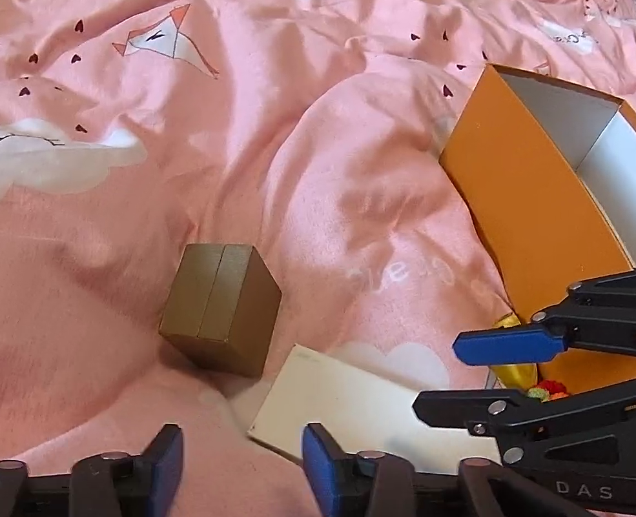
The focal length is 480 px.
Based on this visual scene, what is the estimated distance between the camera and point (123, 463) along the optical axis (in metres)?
0.095

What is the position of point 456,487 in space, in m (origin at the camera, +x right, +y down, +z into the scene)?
(0.030, 0.046, 0.090)

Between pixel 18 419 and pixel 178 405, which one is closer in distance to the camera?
pixel 18 419

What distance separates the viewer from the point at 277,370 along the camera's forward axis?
28.4 cm

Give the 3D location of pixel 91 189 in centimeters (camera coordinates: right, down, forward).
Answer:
(-12.5, -4.2, 24.9)

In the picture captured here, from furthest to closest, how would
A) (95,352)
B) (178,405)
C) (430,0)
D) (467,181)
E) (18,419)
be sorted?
(430,0)
(467,181)
(178,405)
(95,352)
(18,419)

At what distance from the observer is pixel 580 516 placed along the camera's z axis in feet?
0.221

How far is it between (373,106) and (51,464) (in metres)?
0.369

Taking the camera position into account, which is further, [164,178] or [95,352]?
[164,178]

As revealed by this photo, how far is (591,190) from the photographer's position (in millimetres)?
502

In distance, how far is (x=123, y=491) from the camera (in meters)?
0.089

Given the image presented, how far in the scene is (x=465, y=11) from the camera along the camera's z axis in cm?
60.7

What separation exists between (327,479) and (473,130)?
1.164 ft

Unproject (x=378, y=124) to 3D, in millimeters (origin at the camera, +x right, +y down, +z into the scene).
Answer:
(53, -114, 398)

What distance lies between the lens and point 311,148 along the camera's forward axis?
37.4 cm

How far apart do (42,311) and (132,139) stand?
0.559 ft

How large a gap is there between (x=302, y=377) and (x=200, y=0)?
459 millimetres

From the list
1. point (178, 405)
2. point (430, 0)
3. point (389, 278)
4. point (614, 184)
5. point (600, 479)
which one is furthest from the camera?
point (430, 0)

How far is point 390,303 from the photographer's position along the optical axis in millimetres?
304

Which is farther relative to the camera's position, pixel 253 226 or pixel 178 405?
pixel 253 226

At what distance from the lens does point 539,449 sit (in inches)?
5.57

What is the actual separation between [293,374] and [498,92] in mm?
271

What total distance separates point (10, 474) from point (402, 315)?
9.77 inches
